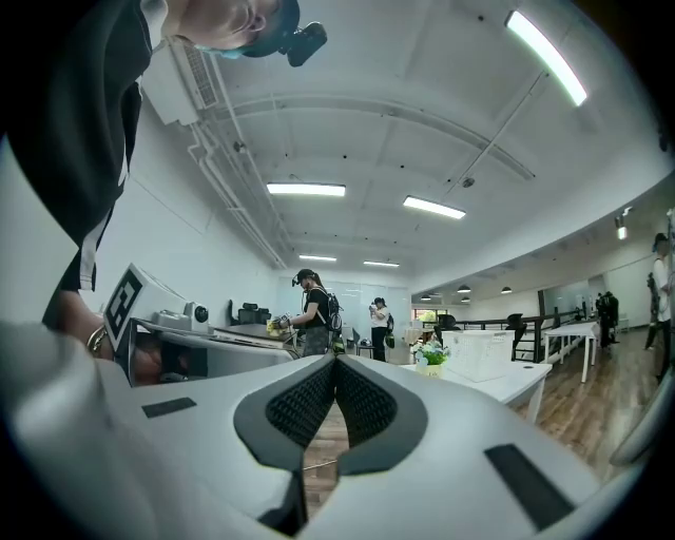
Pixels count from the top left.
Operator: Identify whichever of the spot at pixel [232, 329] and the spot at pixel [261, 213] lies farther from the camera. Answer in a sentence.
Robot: Of the spot at pixel [232, 329] and the spot at pixel [261, 213], the one sitting further away is the spot at pixel [261, 213].
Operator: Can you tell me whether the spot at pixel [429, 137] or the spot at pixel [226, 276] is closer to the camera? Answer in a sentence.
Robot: Of the spot at pixel [429, 137] and the spot at pixel [226, 276], the shallower in depth is the spot at pixel [429, 137].
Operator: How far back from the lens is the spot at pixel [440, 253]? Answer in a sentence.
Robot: The range from the camera to the spot at pixel [440, 253] is 15.1 ft.
